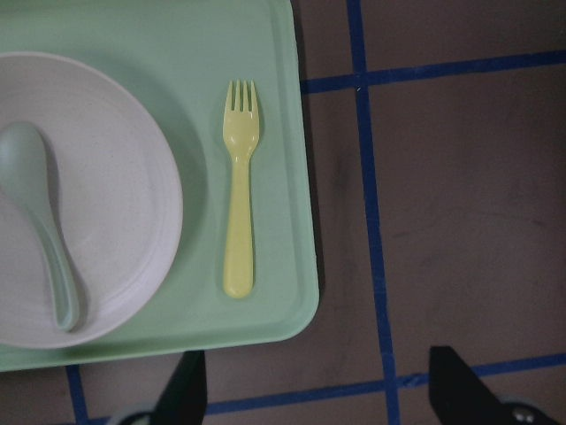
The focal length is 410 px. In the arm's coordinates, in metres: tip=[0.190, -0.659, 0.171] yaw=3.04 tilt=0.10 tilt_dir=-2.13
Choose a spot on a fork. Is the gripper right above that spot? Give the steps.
Fork: pixel (240, 190)
Going straight down, the gripper lands at: (293, 286)
Gap right in the image ≈ -0.039 m
Gap up in the image ≈ 0.073 m
Image right, in the arm's axes = (cos(yaw), sin(yaw)) = (cos(3.04), sin(3.04)) = (-0.995, 0.101)
Image up, in the arm's axes = (-sin(yaw), cos(yaw)) = (-0.101, -0.995)
Move = gap right × image right + gap up × image up = -0.039 × (-0.995, 0.101) + 0.073 × (-0.101, -0.995) = (0.031, -0.077) m
Target = tip + move = (0.190, -0.659) + (0.031, -0.077) = (0.221, -0.736) m
Distance to move = √(0.031² + (-0.077)²) = 0.083 m
Lined up (within 0.02 m)? 0.083 ≥ 0.02, so no
